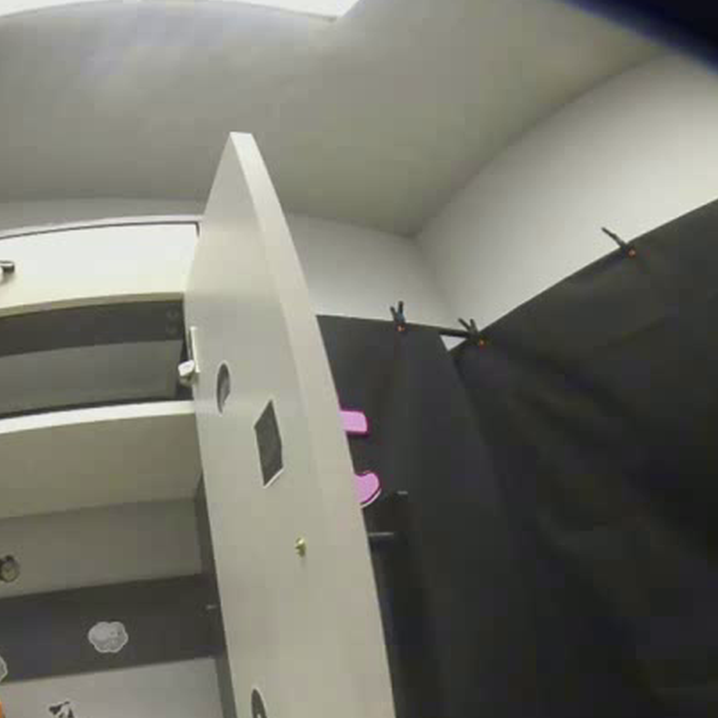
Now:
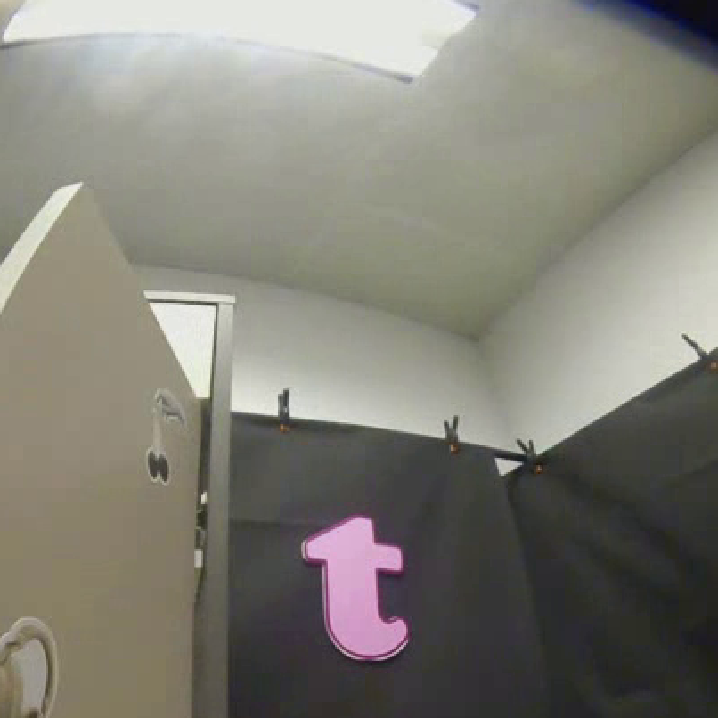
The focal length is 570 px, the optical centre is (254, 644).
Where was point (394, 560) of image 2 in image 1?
[360, 423]
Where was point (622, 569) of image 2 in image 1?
[565, 424]
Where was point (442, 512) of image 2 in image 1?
[397, 382]
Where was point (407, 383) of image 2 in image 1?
[353, 277]
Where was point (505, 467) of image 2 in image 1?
[450, 343]
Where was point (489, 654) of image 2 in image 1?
[453, 504]
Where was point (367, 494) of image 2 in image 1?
hidden
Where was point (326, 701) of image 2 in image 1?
hidden
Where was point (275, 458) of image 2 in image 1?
hidden
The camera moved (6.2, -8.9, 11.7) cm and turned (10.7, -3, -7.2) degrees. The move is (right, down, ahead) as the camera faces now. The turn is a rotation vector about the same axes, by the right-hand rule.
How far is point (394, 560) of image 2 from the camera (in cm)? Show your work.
In image 1: (360, 423)
Lens distortion: too large to triangulate
Depth by eye ~ 104.6 cm
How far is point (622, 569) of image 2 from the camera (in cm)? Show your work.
In image 1: (565, 424)
Lens distortion: too large to triangulate
Depth by eye ~ 92.6 cm
